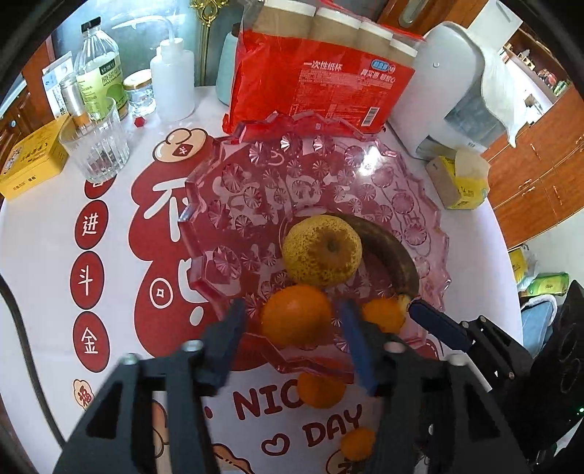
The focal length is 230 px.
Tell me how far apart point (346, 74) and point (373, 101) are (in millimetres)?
83

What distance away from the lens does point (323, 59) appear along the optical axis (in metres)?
0.182

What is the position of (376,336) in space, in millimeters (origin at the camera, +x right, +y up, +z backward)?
(36, -37, -83)

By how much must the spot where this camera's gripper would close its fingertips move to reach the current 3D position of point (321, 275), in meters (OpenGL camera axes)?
(0.025, 0.012, -0.050)

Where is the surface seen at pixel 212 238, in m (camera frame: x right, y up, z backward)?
(-0.060, 0.007, -0.165)

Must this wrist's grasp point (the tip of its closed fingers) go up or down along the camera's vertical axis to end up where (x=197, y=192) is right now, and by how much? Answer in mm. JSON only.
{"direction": "up", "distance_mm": 77}

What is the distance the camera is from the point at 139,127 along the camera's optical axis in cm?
24.4

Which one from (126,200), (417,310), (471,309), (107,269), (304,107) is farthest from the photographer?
(471,309)

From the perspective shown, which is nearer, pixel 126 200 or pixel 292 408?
pixel 292 408

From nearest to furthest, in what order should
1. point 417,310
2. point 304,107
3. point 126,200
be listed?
point 417,310 < point 126,200 < point 304,107

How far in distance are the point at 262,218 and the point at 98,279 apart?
19.6 cm

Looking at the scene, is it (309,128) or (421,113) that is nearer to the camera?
(309,128)

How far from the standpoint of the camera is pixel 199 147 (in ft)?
0.840

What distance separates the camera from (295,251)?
0.182 metres

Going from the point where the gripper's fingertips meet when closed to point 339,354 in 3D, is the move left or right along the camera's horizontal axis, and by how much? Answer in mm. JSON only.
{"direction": "right", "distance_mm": 38}

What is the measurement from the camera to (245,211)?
0.217 metres

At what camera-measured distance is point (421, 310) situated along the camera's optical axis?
14.2 centimetres

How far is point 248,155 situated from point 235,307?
0.163m

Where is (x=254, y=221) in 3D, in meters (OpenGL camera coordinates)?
(-0.038, 0.027, -0.229)

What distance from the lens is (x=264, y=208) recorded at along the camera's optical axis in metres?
0.239

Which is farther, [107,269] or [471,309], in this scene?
[471,309]

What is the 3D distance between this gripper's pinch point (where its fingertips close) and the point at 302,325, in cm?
1.6

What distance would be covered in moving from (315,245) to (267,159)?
117mm

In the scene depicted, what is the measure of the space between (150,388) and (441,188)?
475 millimetres

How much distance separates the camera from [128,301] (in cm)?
17.5

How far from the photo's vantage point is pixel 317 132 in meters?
0.243

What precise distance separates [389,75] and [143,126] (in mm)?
368
